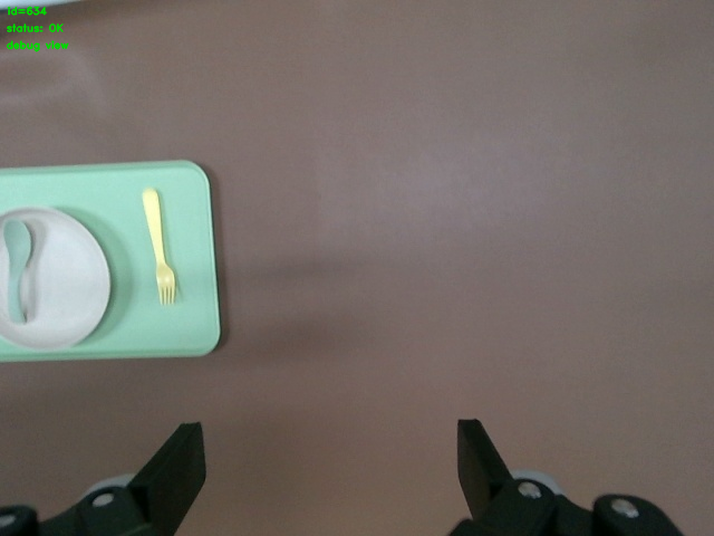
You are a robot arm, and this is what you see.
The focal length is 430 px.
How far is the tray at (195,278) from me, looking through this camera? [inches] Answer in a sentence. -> Along the camera's viewing axis, the tray at (195,278) is 23.4 in out.
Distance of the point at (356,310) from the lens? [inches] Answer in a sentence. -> The camera is separated from the point at (356,310) by 23.4 in.
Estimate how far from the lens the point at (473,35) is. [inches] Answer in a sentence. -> From where the picture was taken, the point at (473,35) is about 21.7 in away.
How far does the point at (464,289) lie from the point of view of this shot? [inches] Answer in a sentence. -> The point at (464,289) appears at a camera distance of 23.1 in.
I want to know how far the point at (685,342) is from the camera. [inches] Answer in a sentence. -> The picture puts the point at (685,342) at a depth of 23.0 in.
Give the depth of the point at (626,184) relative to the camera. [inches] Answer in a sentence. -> The point at (626,184) has a depth from the camera of 22.2 in.
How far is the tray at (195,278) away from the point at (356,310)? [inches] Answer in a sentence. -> The 3D distance between the tray at (195,278) and the point at (356,310) comes to 8.9 in.
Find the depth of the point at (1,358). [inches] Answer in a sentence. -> From the viewpoint of this photo, the point at (1,358) is 24.2 in away.
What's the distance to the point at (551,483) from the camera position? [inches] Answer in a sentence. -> In this image, the depth of the point at (551,483) is roughly 24.0 in.
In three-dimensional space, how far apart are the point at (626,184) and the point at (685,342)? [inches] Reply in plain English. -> Straight-line distance, the point at (626,184) to the point at (685,342): 9.2 in.
